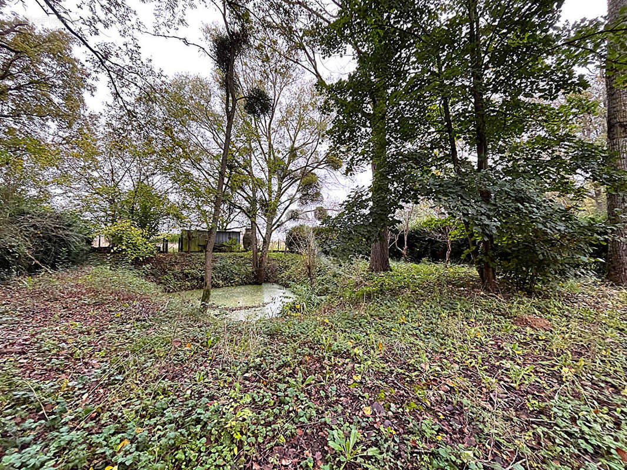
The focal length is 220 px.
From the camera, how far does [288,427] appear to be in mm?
1400

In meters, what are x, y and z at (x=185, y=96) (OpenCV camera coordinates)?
(-3.70, -4.00, 6.31)

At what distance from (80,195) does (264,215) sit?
5205 millimetres

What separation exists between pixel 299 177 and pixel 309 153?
106 centimetres

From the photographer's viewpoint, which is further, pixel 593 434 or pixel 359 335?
pixel 359 335

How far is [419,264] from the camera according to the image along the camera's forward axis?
22.2ft

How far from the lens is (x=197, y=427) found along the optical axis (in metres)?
1.35

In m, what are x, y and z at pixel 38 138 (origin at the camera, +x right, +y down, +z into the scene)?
(-6.07, -2.14, 4.82)

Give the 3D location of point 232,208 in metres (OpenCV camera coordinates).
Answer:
(-3.43, -1.13, 9.25)

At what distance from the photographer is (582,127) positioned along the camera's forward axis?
18.1ft

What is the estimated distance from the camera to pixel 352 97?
386cm

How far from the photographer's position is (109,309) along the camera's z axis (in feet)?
10.3

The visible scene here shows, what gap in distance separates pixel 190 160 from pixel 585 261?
6.22 m

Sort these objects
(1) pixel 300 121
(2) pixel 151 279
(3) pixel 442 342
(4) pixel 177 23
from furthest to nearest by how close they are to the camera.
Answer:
1. (1) pixel 300 121
2. (2) pixel 151 279
3. (4) pixel 177 23
4. (3) pixel 442 342

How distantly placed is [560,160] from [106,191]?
974 centimetres

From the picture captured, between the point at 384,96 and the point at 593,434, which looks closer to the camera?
the point at 593,434

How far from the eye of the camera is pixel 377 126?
3658 millimetres

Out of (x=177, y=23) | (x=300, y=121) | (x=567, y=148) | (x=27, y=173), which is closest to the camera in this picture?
(x=567, y=148)

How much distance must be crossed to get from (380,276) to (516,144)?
3.22 metres

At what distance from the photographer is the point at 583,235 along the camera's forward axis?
107 inches

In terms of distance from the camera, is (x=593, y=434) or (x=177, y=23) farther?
(x=177, y=23)

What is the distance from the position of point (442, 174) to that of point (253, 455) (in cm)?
402

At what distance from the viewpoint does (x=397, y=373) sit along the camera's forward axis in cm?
187
